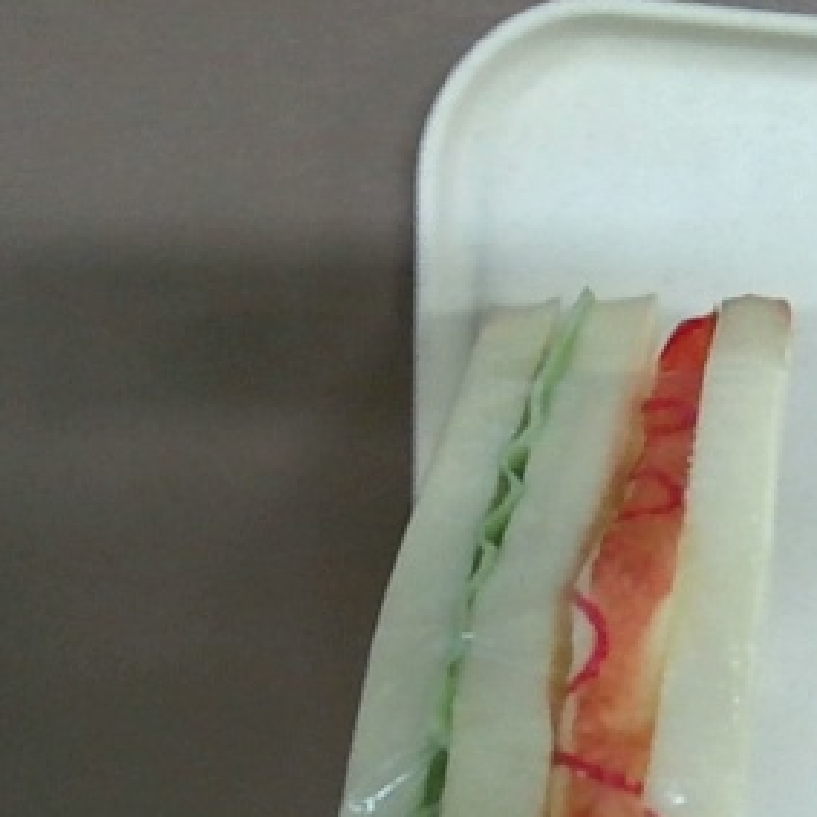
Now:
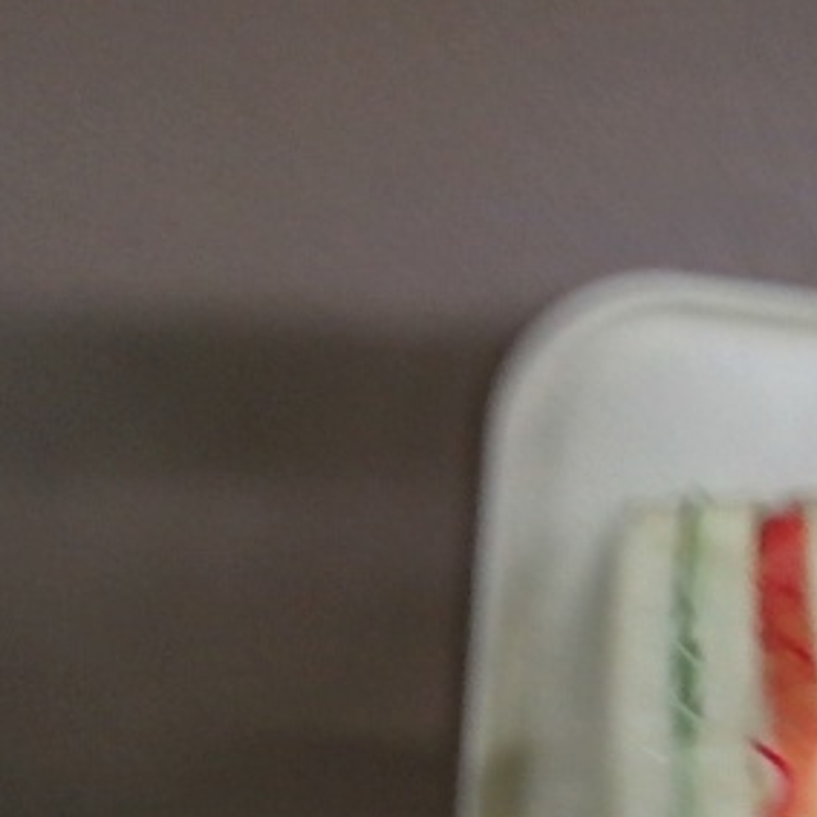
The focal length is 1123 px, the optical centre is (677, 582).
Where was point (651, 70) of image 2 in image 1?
out of view
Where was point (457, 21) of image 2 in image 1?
out of view
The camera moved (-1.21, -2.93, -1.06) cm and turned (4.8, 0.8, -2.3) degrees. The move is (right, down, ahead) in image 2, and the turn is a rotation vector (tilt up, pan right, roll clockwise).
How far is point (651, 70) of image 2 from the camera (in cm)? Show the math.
In image 1: out of view, so can't triangulate
Depth ~ 21.8 cm
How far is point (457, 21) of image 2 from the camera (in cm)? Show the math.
In image 1: out of view, so can't triangulate
Depth ~ 21.4 cm
